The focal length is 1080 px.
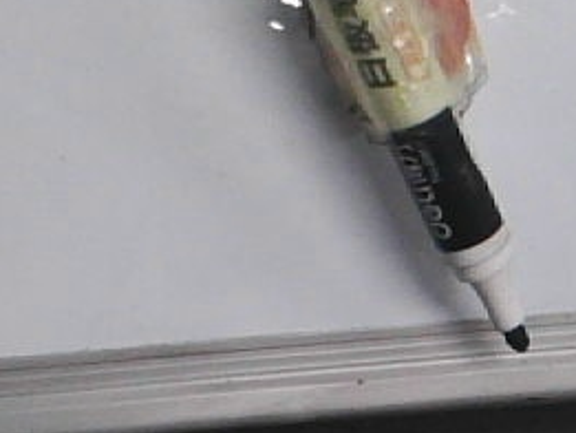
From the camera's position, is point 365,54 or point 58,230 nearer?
point 365,54

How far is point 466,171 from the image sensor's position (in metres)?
0.201

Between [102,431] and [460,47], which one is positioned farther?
[102,431]

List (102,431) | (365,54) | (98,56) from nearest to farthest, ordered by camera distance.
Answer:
(365,54) < (98,56) < (102,431)

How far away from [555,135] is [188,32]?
0.079 metres

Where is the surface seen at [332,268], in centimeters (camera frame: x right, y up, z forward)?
(0.9, -1.1, 23.1)

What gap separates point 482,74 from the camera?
8.28 inches

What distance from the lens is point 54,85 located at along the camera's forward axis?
0.214 metres

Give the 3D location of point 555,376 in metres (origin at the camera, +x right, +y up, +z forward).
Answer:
(0.059, -0.035, 0.238)

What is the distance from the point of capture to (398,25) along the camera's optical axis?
0.190 m

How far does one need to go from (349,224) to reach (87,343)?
0.200ft

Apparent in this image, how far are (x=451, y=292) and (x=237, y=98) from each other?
6.3 centimetres

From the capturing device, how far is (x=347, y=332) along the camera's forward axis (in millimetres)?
236

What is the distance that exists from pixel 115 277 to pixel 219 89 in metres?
0.045

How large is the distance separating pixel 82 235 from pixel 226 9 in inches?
2.13

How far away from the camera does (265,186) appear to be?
0.224 m

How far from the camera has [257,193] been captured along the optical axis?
22.4 centimetres

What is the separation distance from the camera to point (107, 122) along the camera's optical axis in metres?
0.217

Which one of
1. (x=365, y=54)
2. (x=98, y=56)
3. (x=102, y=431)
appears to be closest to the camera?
(x=365, y=54)

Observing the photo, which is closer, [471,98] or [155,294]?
[471,98]

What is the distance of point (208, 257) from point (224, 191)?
15mm

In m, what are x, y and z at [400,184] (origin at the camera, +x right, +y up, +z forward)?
(0.023, 0.007, 0.226)

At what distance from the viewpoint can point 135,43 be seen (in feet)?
0.699
